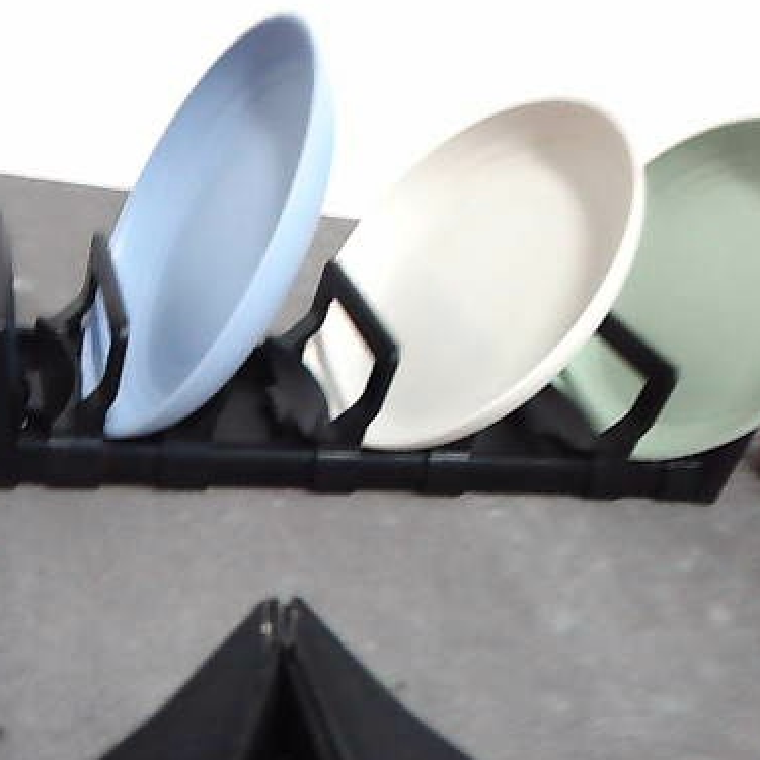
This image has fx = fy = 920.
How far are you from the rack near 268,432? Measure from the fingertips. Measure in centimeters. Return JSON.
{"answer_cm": 34.0}

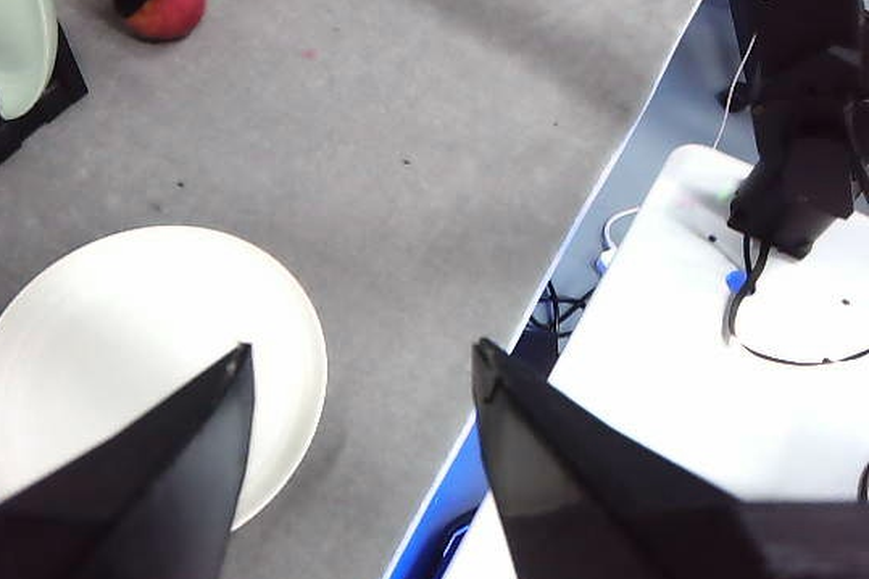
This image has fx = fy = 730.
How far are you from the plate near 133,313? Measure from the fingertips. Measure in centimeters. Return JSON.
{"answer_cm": 36.8}

